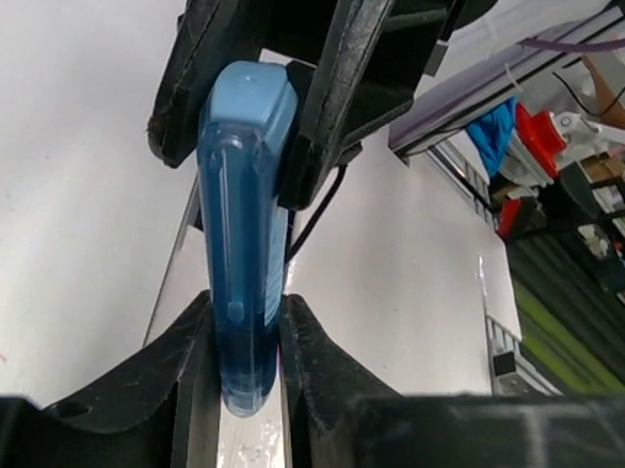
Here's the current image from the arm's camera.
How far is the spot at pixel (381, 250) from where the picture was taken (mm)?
I'd say 690mm.

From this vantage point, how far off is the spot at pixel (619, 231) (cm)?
463.6cm, roughly.

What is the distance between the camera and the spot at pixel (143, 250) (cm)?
About 40.8cm from the camera.

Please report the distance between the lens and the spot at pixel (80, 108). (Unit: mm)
419mm, roughly.

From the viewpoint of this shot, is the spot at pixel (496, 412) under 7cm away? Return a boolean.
true

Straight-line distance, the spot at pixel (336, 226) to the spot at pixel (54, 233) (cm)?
Approximately 33.5cm.

